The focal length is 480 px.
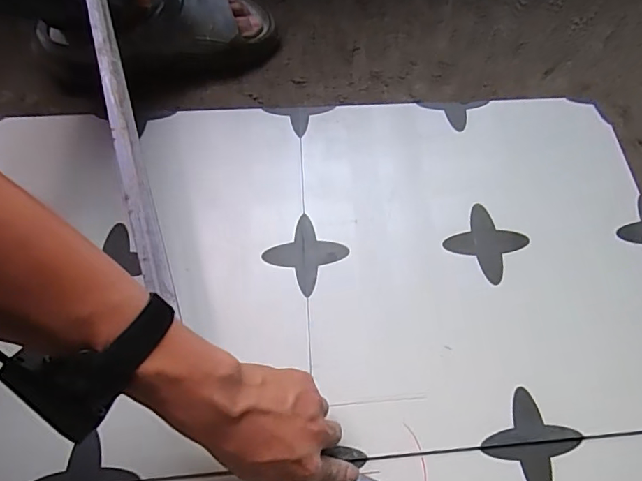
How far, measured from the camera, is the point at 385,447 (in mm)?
446

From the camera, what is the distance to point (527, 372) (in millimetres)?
470

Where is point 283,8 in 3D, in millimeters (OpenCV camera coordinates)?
(-57, -354, 711)

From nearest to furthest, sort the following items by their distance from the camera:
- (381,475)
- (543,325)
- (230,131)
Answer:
(381,475) < (543,325) < (230,131)

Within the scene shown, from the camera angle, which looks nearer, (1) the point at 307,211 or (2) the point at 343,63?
(1) the point at 307,211

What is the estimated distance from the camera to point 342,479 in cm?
42.9

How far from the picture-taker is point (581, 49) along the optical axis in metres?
0.663

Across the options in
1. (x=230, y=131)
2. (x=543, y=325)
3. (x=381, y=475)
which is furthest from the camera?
(x=230, y=131)

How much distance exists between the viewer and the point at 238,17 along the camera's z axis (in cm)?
63.1

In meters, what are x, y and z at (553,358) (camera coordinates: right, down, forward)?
(0.234, 0.118, 0.475)

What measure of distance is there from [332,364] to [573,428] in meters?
0.234

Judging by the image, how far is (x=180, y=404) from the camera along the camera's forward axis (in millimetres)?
318

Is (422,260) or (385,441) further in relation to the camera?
(422,260)

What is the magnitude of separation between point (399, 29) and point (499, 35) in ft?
0.495

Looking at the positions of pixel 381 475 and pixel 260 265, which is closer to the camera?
pixel 381 475

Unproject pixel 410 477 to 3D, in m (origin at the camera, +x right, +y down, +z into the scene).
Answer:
(0.081, 0.210, 0.438)

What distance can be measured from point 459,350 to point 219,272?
0.858 feet

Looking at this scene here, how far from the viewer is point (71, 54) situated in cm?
59.8

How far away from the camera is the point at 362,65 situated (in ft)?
2.145

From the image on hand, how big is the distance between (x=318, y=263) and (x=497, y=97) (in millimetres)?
342

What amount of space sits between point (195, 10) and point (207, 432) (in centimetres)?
49.0

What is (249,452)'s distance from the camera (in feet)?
1.149

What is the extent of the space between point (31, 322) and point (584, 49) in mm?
745
